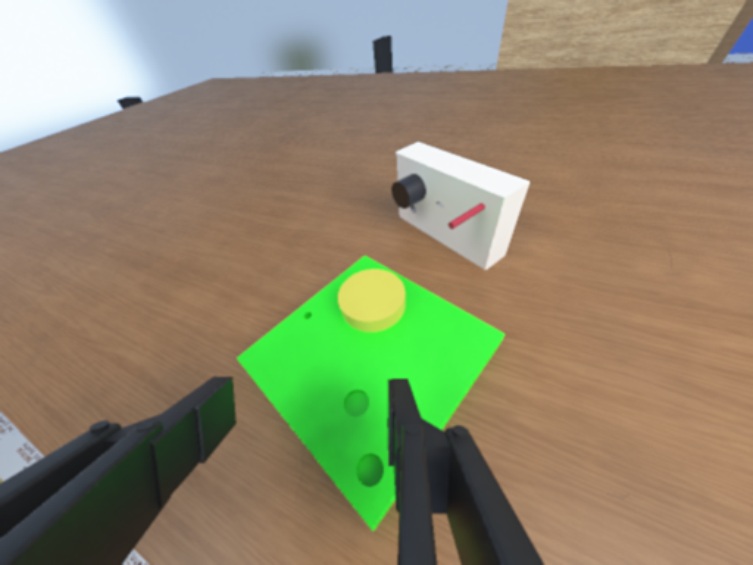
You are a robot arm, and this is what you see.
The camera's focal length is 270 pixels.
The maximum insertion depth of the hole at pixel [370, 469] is 0.3 in.
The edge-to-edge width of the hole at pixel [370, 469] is 0.5 in.
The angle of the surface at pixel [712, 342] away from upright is 90°.
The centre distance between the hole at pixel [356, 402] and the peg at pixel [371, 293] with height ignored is 2.8 in.
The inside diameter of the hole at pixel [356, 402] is 0.6 in.
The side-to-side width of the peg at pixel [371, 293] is 1.9 in.
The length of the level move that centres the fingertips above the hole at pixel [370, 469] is 1.3 in.
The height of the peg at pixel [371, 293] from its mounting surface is 0.5 in.
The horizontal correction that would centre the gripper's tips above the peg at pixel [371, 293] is 3.3 in.
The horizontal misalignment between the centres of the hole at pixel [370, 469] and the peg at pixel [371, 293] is 4.1 in.
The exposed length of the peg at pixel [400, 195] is 0.8 in.
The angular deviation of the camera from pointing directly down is 42°.
